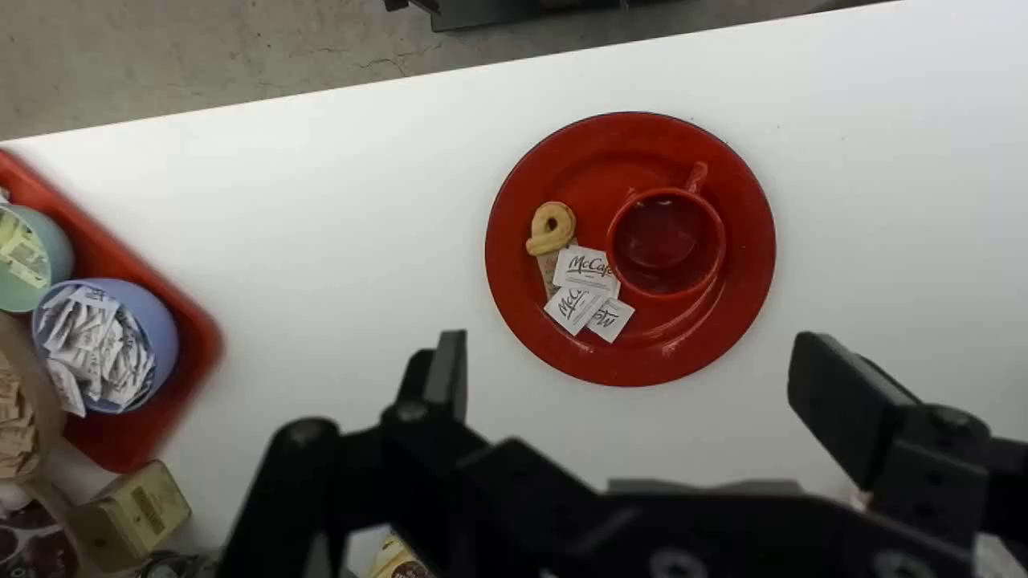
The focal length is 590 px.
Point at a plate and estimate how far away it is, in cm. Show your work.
Position in the image: (606, 170)
Edge pixels: (484, 249), (776, 249)
Size in the image = 776 - 484 = 292 px
Real size ≈ 26.8 cm
Depth = focal length × real size / size in the image = 590 × 26.8 / 292 = 54.2 cm
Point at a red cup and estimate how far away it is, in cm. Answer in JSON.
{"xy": [666, 245], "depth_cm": 54.3}
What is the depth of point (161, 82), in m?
1.59
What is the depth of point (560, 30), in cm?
136.4
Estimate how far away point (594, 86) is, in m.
0.53
